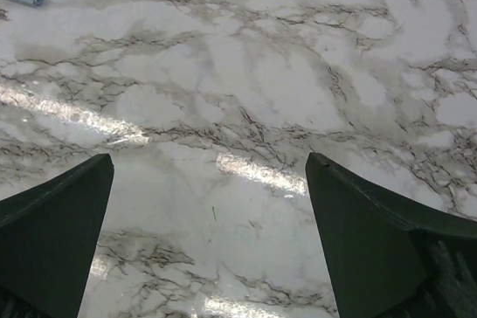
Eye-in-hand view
Operator: Robot, how far forward along the approach axis is the bare marble from your fingertips?
[A] 11.4 cm
[B] 20.9 cm
Robot: B
Operator: Are you pointing at the bare marble closely enough that the miss is under 4 cm?
[A] Yes
[B] No
Robot: B
